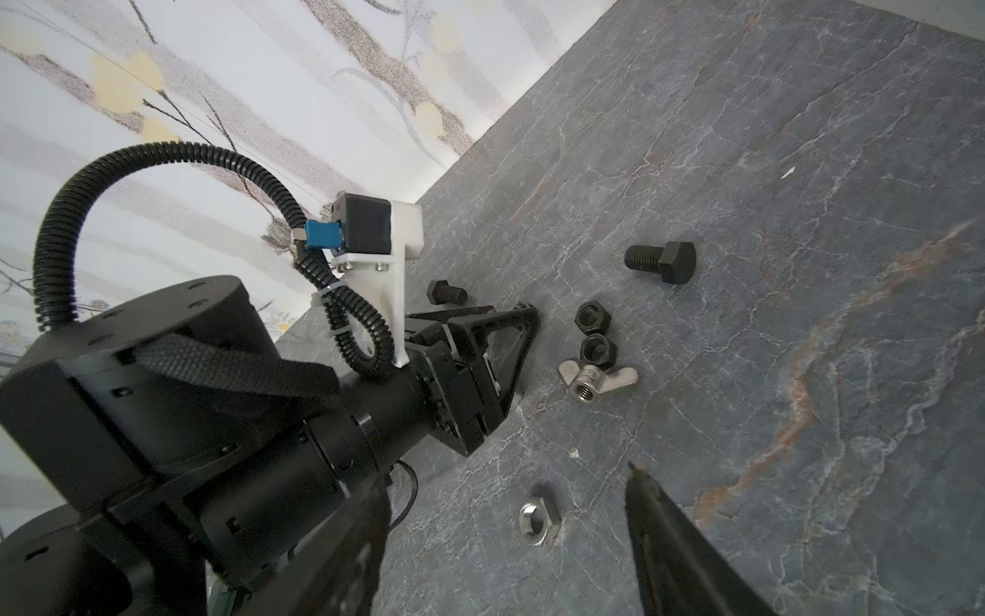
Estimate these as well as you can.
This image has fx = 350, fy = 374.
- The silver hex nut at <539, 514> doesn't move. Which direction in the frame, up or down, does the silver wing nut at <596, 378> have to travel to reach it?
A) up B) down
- B) down
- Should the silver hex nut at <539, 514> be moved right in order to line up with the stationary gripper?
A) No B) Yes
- A) No
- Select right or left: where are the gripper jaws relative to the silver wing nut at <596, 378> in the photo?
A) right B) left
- B) left
